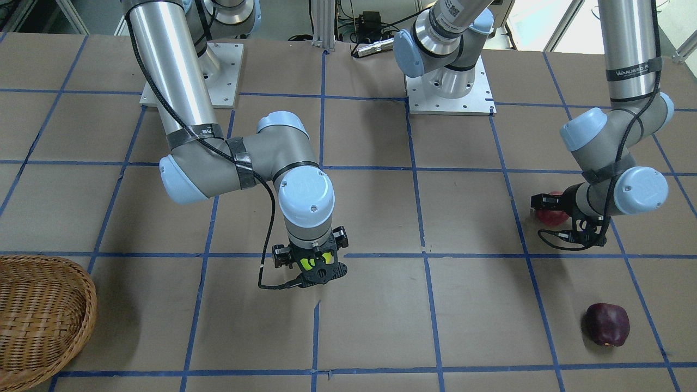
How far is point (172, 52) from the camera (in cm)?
53.0
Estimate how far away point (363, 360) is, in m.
0.747
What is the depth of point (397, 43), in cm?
93.4
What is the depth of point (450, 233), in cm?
89.7
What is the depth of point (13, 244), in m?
0.830
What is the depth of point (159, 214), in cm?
88.3
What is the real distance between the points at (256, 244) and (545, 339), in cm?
64.8
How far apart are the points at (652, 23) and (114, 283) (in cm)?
111.3
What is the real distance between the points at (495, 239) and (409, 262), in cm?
22.0
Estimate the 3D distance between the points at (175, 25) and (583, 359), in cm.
94.9
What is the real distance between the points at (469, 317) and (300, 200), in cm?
50.0
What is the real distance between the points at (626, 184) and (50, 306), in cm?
107.6
